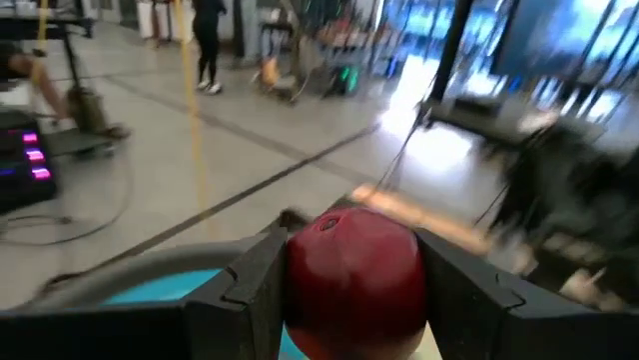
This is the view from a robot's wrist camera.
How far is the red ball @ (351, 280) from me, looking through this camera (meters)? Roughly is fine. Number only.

0.08

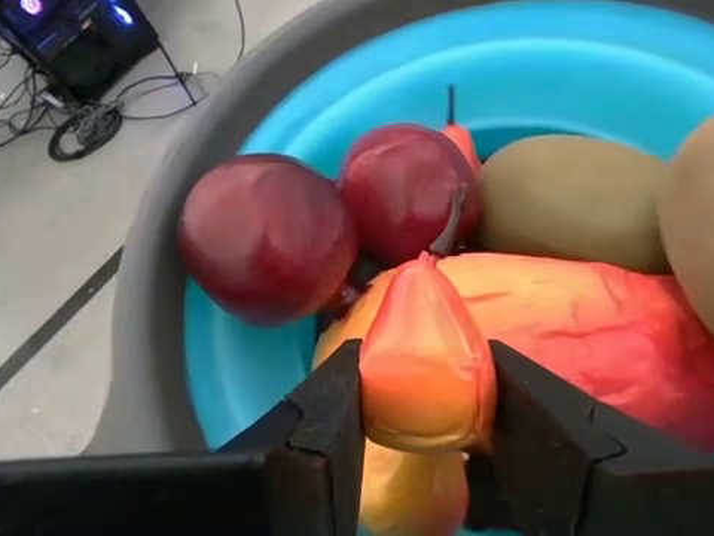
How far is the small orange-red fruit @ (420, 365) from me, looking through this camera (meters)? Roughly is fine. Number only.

0.09

